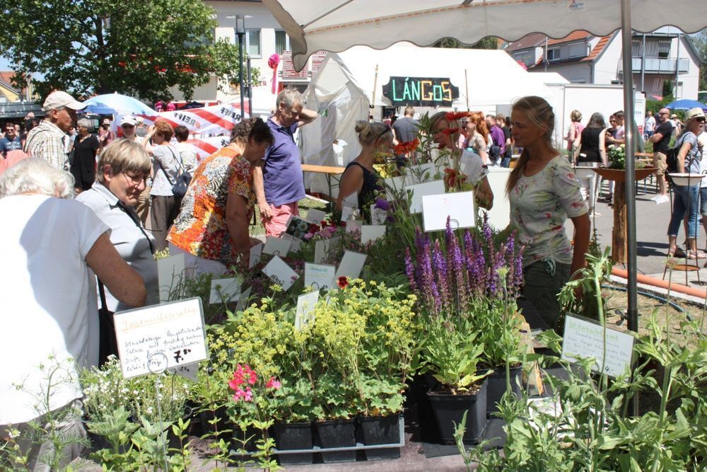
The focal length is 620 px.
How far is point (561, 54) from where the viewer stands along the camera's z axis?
48469mm

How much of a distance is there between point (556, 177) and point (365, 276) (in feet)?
3.32

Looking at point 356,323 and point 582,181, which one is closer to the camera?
point 356,323

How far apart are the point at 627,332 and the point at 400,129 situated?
7.27 meters

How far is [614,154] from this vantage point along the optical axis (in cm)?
632

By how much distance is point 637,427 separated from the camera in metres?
1.39

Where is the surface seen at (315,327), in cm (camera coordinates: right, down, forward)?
(-12, 29, 197)

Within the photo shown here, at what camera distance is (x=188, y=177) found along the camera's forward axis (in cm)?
694

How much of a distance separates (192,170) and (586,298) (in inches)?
215

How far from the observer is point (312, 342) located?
2014 millimetres

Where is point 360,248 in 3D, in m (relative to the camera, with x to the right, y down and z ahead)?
(0.03, 0.06, 2.96)

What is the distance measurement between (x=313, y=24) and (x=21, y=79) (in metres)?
22.4

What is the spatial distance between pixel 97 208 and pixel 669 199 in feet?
36.0

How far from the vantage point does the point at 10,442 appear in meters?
1.91

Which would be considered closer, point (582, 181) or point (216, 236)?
point (216, 236)

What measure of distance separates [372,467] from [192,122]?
11949 mm

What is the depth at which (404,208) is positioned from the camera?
2.69 meters

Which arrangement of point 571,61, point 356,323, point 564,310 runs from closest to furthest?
1. point 356,323
2. point 564,310
3. point 571,61

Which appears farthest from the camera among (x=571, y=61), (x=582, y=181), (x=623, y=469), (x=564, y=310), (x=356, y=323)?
(x=571, y=61)

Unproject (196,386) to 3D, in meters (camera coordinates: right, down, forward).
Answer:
(-0.51, 0.48, 2.00)

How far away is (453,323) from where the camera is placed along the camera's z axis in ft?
6.70

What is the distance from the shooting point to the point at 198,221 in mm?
3279

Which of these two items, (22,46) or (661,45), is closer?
(22,46)
